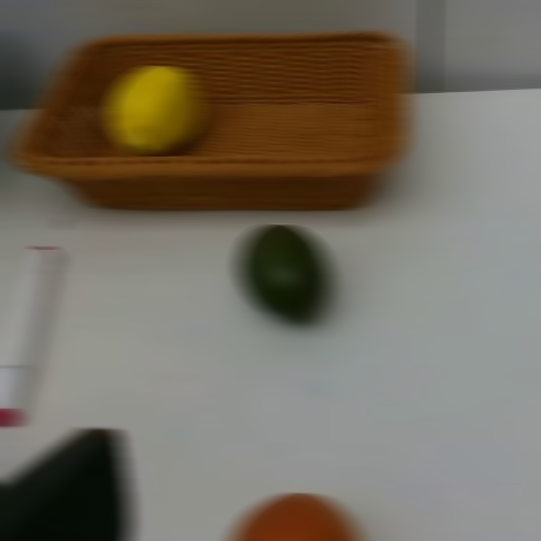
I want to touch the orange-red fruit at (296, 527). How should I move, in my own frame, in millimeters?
37 left; 163 down; 165 forward
